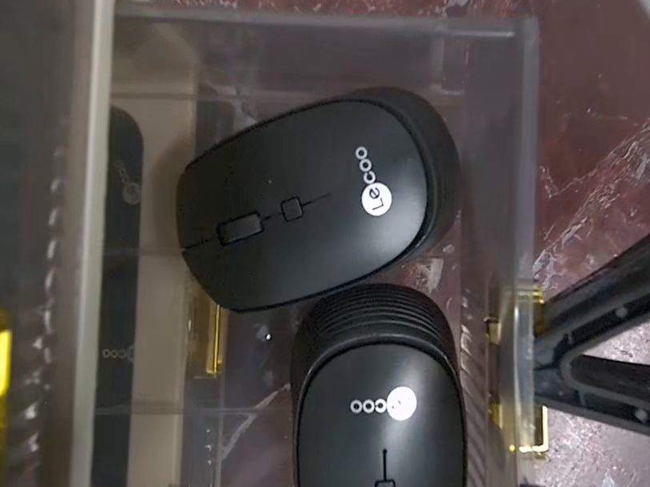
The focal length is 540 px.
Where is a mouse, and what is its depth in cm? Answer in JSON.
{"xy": [322, 195], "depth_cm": 17.2}
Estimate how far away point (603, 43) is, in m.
0.294
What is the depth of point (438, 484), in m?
0.174
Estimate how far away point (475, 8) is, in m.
0.295
